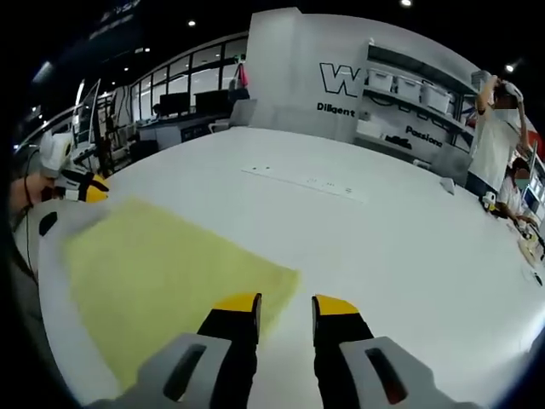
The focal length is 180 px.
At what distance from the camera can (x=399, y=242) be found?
240 mm

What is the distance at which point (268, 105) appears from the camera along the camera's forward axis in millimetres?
2194

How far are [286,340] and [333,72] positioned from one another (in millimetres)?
2716

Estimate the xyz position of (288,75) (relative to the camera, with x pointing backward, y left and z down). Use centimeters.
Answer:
(-192.5, -6.9, -188.4)

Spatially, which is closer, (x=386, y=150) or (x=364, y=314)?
(x=364, y=314)

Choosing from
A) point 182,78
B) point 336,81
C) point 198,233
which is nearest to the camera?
point 198,233

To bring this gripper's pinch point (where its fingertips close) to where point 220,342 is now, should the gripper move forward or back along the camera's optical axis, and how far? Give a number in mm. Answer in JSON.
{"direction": "back", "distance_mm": 72}

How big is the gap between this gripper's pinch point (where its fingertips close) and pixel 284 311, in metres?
0.044

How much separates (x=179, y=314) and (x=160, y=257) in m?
0.085

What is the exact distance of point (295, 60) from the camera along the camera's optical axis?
1792 mm

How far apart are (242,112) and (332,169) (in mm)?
1956

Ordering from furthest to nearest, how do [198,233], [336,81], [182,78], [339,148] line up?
1. [182,78]
2. [336,81]
3. [339,148]
4. [198,233]

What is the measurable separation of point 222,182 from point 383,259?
0.325 metres

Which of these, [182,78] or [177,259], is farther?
[182,78]

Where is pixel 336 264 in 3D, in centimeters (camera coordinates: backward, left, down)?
(-20.3, -6.4, 6.1)

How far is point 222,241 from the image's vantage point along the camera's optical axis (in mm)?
218

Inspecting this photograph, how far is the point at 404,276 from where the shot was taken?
0.605 ft

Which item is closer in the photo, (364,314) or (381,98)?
(364,314)

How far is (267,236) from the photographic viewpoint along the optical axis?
0.235 meters

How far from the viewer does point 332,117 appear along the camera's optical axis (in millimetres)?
960

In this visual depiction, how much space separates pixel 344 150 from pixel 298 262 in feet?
2.063

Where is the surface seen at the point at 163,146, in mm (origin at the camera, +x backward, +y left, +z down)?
(-1829, 1550, -860)

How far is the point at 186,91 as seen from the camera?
3074 mm

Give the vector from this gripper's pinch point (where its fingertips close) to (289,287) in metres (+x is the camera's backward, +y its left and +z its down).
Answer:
(-0.046, 0.005, 0.020)

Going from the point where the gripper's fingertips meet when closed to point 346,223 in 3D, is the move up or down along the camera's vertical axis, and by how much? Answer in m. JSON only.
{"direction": "up", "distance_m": 0.039}

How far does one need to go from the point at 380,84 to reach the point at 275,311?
2.107m

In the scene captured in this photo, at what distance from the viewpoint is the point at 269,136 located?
784 mm
